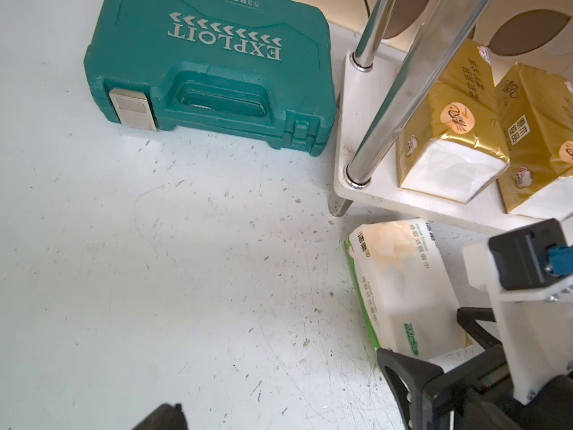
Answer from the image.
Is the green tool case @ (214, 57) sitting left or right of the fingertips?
Should be left.

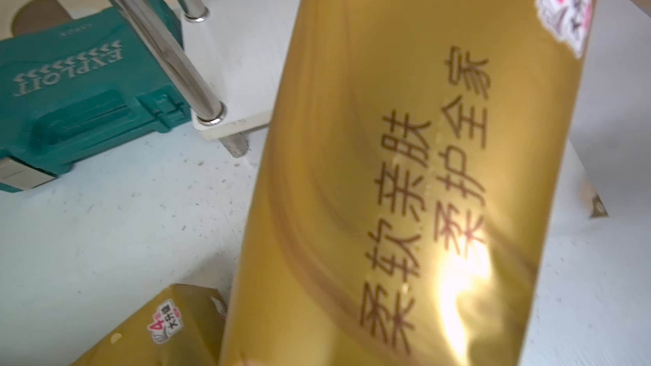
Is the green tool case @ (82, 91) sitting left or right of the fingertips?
Should be left.

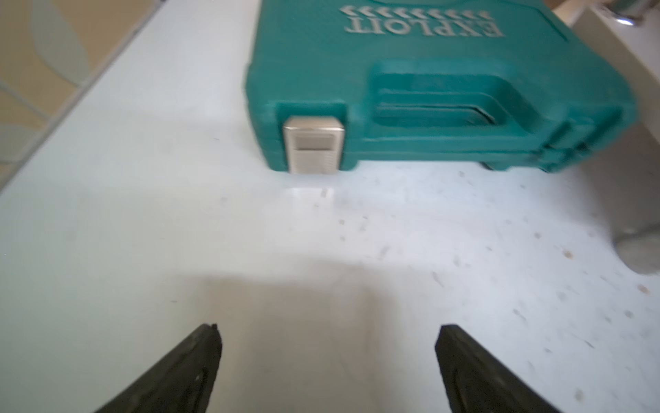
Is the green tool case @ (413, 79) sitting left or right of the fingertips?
Should be right.

